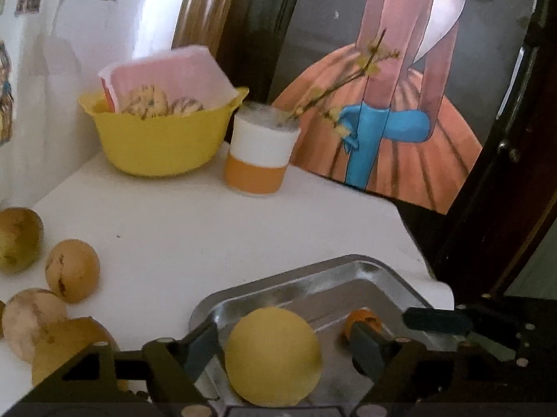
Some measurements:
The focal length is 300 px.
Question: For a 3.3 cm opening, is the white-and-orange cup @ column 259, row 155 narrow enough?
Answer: No.

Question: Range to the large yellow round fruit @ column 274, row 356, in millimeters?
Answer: Approx. 147 mm.

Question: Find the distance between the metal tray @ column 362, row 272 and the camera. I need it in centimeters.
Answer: Approx. 28.8 cm.

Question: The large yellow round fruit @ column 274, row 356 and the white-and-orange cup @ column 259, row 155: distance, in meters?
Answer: Approx. 0.253 m.

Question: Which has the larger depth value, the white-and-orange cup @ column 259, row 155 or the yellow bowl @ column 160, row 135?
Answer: The white-and-orange cup.

